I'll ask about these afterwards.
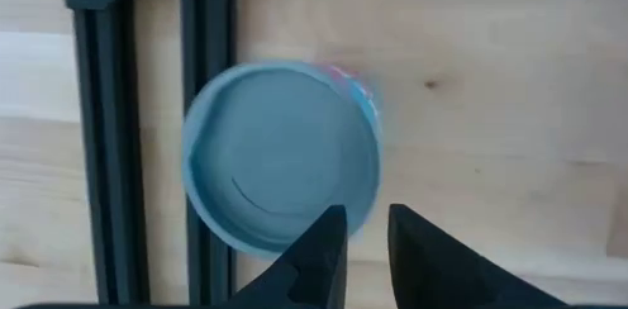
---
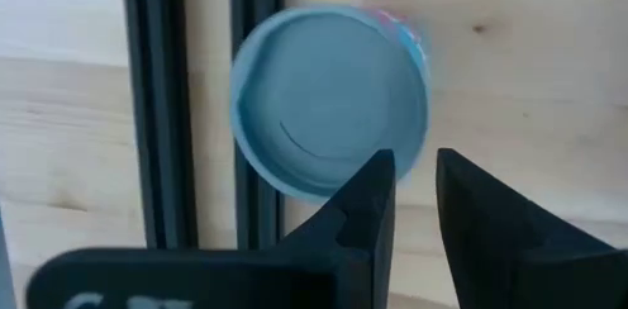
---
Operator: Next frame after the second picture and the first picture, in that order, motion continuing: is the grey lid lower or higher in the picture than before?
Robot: Lower.
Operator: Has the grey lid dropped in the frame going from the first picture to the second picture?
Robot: No.
